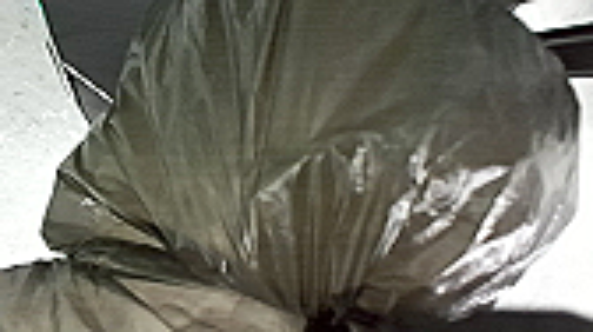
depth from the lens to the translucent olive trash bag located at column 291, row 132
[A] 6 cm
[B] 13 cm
B
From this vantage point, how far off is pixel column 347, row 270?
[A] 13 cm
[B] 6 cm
A
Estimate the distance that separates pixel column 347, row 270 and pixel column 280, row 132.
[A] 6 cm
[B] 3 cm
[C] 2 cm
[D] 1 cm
A
